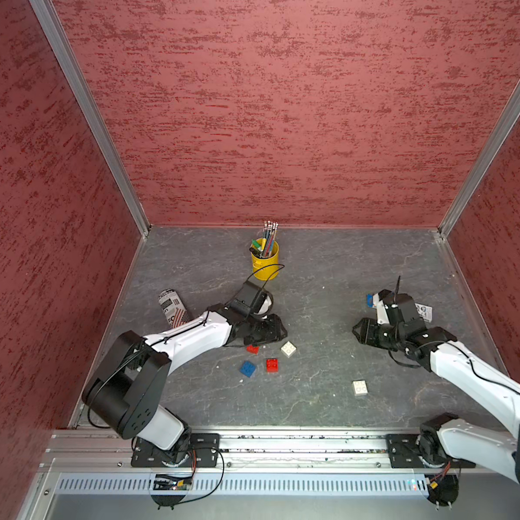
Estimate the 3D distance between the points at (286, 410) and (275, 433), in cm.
6.1
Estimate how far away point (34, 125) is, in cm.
71.5
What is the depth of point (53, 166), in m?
0.773
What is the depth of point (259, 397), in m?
0.840
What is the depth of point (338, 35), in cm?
75.9
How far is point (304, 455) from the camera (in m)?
0.758
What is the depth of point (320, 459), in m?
0.749
